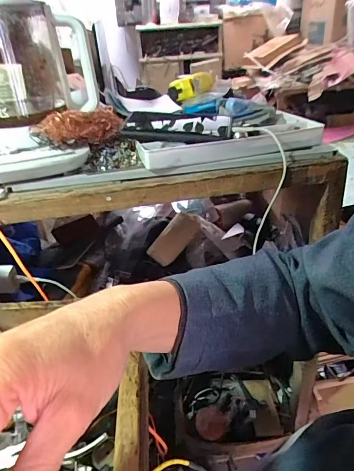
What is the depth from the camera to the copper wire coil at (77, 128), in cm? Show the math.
Edge pixels: (30, 131), (123, 123)
Actual span across the view ≈ 13.6 cm
Apparent span = sqrt((123 - 30)^2 + (131 - 123)^2) = 93 px
Focal length ≈ 370 px
Depth = focal length * actual span / apparent span = 370 * 13.6 / 93 = 54.1 cm
